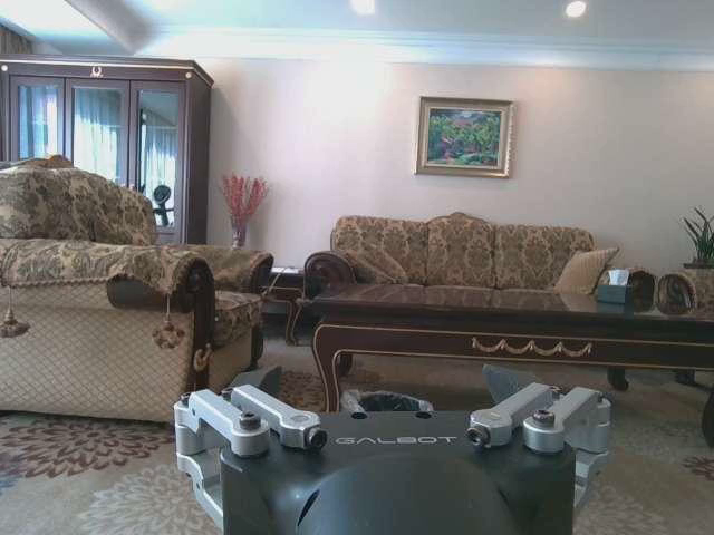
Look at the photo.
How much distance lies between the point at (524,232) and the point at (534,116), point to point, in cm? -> 102.3 cm.
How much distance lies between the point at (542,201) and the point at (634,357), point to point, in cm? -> 227.7 cm.
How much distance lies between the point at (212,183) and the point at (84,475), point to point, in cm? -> 287.5 cm.
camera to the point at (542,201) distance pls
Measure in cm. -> 365.7 cm.
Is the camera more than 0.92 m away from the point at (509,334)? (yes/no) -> Yes.
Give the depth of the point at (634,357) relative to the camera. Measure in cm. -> 163.7 cm.
